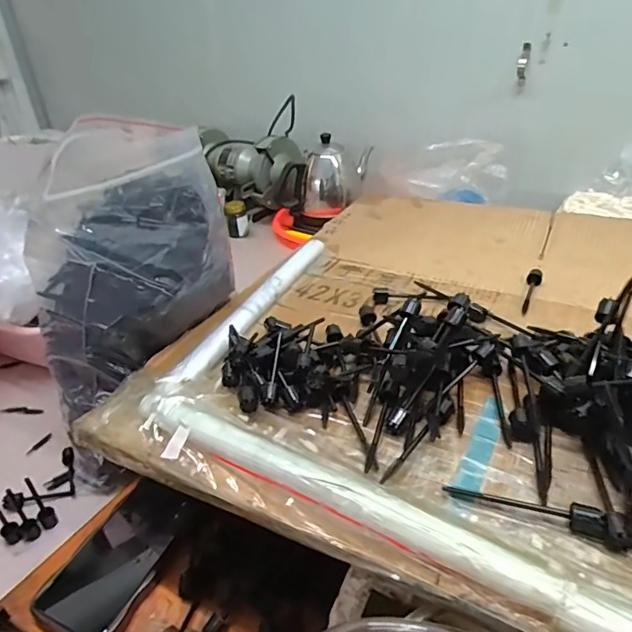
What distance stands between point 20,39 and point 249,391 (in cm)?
163.1

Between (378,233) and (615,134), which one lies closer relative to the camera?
(378,233)

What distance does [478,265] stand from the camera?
584mm

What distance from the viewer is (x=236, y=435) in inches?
13.35

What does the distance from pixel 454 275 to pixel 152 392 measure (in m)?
0.351

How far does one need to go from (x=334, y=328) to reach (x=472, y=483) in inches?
7.30

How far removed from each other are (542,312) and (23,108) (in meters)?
1.631

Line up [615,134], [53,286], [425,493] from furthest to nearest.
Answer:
[615,134]
[53,286]
[425,493]

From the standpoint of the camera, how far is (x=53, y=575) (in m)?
0.408

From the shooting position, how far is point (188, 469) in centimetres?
33.7

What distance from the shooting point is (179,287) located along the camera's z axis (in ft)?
1.480

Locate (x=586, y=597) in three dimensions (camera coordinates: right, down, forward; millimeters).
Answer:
(129, 134, 232)

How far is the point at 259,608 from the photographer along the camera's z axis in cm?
37.8

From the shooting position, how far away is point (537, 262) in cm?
57.9

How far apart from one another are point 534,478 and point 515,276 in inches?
11.62

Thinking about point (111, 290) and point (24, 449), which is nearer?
point (111, 290)

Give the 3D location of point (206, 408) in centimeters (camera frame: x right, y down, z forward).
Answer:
(-8.2, 6.9, 36.5)

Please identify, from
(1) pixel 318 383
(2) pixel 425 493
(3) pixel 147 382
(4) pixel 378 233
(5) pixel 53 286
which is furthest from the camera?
(4) pixel 378 233

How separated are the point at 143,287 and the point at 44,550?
0.259 meters

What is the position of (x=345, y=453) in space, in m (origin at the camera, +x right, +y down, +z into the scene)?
(0.021, 0.096, 0.339)

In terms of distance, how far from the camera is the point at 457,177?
2.700 feet

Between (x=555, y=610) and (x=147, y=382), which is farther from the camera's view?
(x=147, y=382)

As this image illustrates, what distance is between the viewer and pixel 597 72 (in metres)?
0.788
